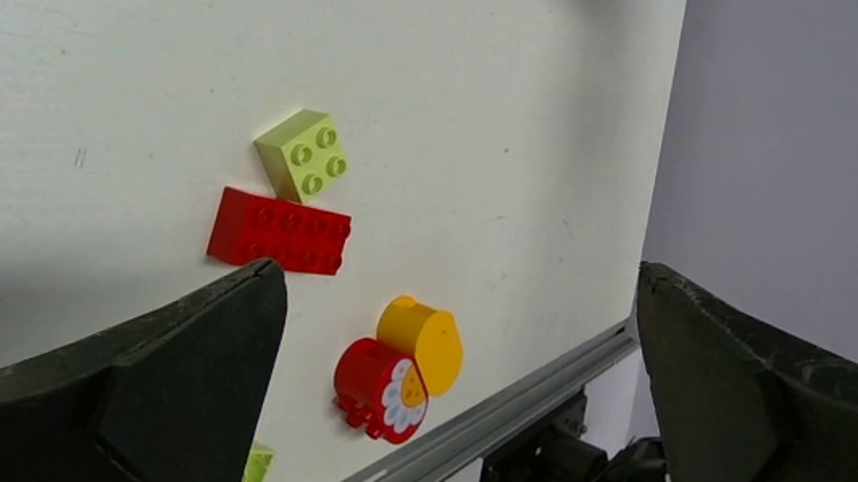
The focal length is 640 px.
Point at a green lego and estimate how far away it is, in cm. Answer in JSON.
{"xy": [302, 153], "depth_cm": 28.7}
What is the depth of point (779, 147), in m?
0.740
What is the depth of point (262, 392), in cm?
13.6
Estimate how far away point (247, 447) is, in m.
0.127
